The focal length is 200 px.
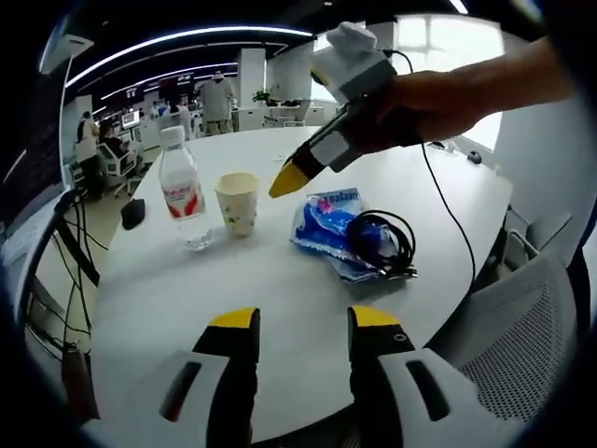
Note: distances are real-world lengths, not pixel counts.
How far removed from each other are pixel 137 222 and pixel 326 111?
4213 mm

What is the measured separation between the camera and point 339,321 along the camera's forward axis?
0.193 m

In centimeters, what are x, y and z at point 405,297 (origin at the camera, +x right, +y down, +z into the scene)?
(13.0, 9.6, 21.6)

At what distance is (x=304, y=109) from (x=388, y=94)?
3.119 meters

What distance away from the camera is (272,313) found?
0.198 meters

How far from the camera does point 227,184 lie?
11.10 inches

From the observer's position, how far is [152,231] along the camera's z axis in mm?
286

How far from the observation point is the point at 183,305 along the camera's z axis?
0.618 feet

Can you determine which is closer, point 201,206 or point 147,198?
point 201,206

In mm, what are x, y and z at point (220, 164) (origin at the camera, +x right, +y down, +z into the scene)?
(-257, -177, 549)

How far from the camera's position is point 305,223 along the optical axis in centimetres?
28.4

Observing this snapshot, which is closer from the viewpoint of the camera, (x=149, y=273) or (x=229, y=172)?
(x=149, y=273)

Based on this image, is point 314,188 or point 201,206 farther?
point 314,188

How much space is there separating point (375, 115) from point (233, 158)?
557 mm

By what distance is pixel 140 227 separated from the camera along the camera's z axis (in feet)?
0.959

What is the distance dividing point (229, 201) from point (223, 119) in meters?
2.755

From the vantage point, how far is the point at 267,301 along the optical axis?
20.9 centimetres
